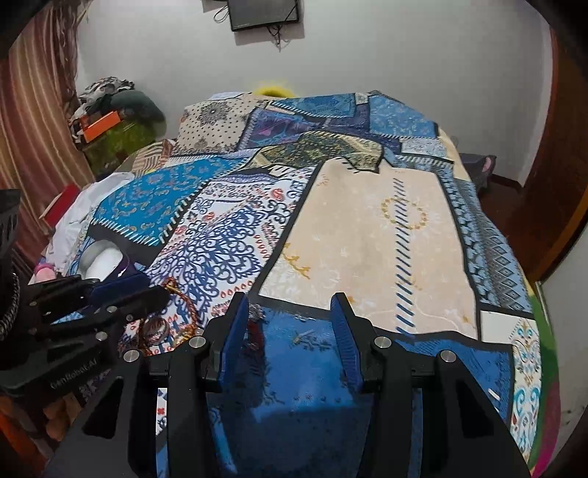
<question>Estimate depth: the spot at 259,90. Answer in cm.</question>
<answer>Approx. 118.8 cm</answer>
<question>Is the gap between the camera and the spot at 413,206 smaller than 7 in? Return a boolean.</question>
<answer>False</answer>
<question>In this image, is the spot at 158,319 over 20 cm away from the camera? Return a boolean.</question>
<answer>False</answer>
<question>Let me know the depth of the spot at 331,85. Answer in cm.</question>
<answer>Approx. 109.8 cm</answer>
